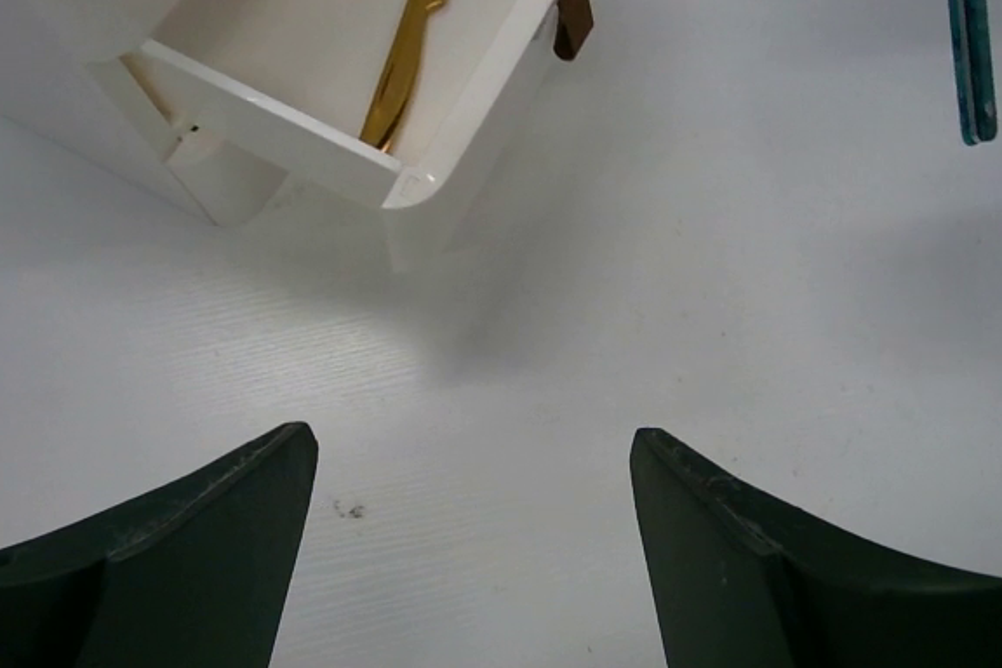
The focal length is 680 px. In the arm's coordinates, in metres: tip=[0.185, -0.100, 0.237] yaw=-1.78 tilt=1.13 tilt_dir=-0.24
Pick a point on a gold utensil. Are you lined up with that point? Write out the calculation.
Gold utensil: pixel (409, 54)
Where the gripper would land if lowered vertically: (460, 496)
Gap right in the picture: about -0.029 m
Gap up in the picture: about 0.202 m
Picture right, in the arm's axes = (cos(yaw), sin(yaw)) = (cos(-1.78), sin(-1.78)) = (-0.208, -0.978)
Picture up, in the arm's axes = (-sin(yaw), cos(yaw)) = (0.978, -0.208)
Move = gap right * picture right + gap up * picture up = -0.029 * (-0.208, -0.978) + 0.202 * (0.978, -0.208) = (0.204, -0.014) m
Target = tip + move = (0.185, -0.100) + (0.204, -0.014) = (0.389, -0.114) m
Length of the move = sqrt(0.204^2 + (-0.014)^2) = 0.204 m
Lined up (within 0.02 m)? 0.204 >= 0.02, so no
